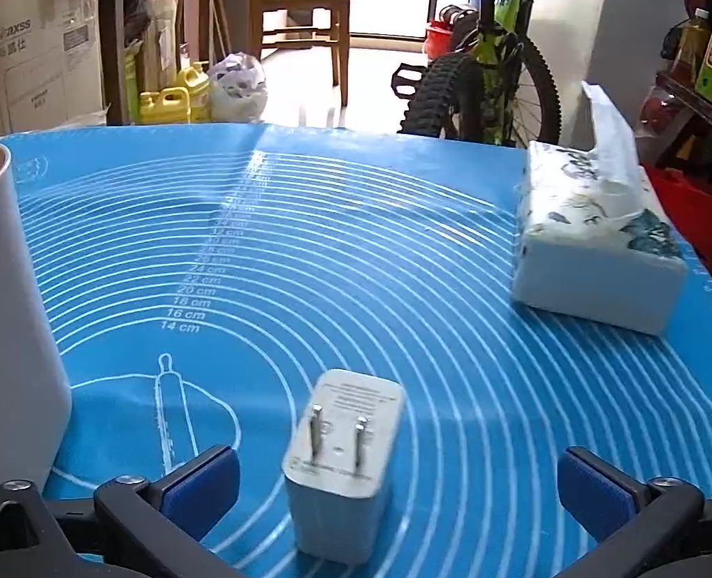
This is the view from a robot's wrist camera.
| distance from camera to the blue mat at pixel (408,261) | 0.306m |
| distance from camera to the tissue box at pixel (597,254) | 0.243m |
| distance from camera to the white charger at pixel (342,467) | 0.138m |
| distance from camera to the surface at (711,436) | 0.204m |
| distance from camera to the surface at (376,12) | 2.770m |
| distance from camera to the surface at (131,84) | 1.254m |
